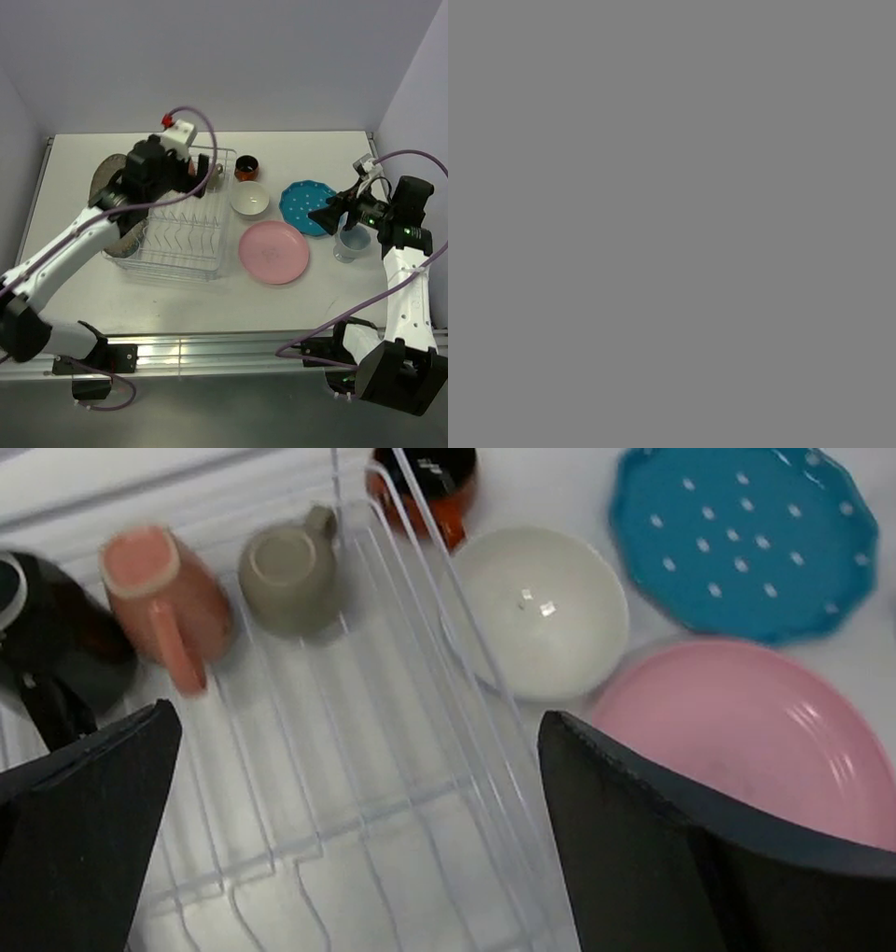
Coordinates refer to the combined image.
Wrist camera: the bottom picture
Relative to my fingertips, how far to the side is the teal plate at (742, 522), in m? It comes to 0.274 m right.
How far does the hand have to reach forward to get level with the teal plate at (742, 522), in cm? 29.9 cm more.
